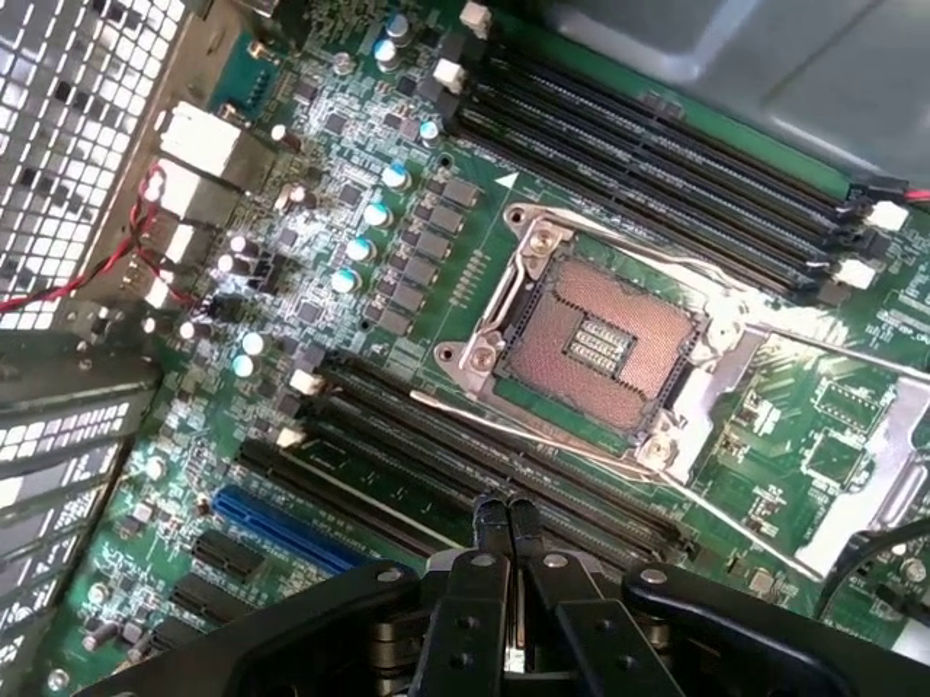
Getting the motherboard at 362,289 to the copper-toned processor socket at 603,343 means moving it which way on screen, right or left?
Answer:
right
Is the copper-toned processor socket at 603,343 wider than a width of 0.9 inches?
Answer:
yes
